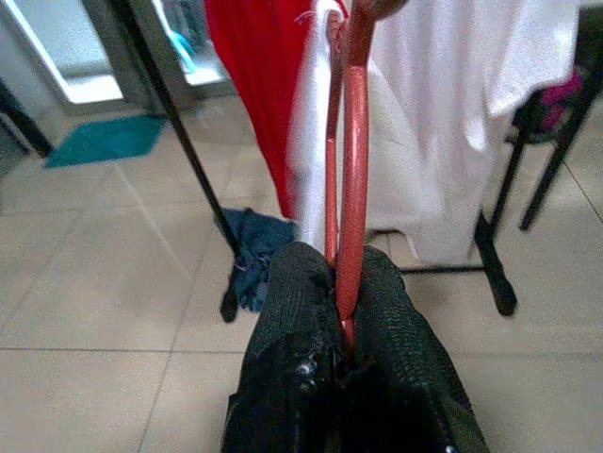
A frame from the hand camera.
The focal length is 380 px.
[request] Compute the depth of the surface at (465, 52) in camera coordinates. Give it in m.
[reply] 0.572 metres
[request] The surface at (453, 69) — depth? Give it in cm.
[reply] 60.3 centimetres
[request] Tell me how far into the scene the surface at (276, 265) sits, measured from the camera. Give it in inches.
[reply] 3.3 inches
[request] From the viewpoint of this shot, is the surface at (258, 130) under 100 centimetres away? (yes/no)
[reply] yes
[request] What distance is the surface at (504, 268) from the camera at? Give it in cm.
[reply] 93.5 centimetres
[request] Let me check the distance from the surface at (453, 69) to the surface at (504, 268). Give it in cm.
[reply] 55.3 centimetres
